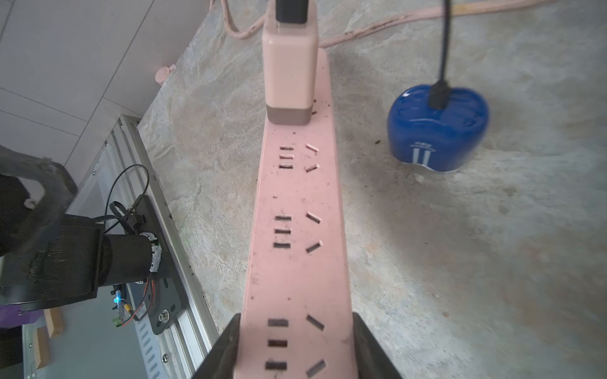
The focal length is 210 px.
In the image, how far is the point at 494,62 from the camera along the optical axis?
0.542 ft

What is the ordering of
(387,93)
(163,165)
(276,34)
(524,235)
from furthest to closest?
(163,165) > (387,93) > (524,235) > (276,34)

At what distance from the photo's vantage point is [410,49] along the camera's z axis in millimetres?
197

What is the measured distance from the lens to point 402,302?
0.173 metres

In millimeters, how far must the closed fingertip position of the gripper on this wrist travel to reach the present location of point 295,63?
108

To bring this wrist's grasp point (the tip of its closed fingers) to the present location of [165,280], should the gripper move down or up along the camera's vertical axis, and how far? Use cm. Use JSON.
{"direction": "down", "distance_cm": 5.2}

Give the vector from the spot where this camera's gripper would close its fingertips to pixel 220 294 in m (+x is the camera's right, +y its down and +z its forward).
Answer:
(-0.092, 0.058, 0.169)

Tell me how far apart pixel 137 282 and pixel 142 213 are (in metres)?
0.102

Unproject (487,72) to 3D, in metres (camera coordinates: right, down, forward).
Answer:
(0.152, -0.094, 0.167)

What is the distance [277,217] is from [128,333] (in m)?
0.390

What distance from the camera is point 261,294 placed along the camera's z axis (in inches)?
3.11

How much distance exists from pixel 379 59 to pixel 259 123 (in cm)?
14.9

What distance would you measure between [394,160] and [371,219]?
0.053 m

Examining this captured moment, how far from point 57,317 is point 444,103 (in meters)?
0.700

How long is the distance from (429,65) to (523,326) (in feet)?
0.645

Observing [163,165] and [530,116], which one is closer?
[530,116]

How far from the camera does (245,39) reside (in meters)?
0.306

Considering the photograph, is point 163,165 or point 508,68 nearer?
point 508,68

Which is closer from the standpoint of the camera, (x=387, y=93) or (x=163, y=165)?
(x=387, y=93)

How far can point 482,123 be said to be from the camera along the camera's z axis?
0.113 m

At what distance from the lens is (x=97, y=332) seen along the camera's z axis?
1.229 feet

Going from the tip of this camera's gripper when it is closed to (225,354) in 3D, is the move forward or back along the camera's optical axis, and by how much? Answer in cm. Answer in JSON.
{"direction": "back", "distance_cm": 2.8}

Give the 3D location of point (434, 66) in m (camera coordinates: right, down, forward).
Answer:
(0.122, -0.109, 0.185)

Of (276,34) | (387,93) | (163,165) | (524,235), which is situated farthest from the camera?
(163,165)

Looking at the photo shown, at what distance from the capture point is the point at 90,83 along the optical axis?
0.384m

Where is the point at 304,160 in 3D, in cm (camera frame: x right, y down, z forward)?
(0.5, -1.9, 11.0)

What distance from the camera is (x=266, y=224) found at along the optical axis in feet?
0.305
